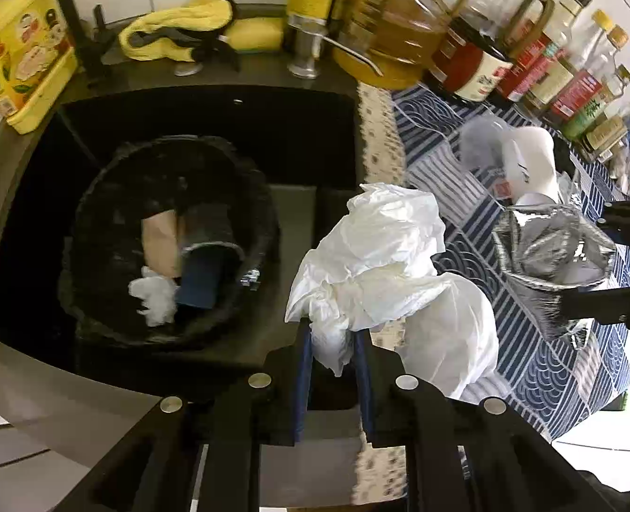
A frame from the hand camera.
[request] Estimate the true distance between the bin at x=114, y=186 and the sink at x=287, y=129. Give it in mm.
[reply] Around 231 millimeters, point to point.
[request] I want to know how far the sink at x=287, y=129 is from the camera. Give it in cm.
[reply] Maybe 32.6 centimeters.
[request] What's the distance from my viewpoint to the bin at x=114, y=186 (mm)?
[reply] Its depth is about 293 millimeters.
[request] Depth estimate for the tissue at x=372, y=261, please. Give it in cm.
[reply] Around 10.6 centimeters.
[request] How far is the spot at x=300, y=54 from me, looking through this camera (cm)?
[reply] It's about 25.4 centimeters away.
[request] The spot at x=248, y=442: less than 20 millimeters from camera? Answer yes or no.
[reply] no
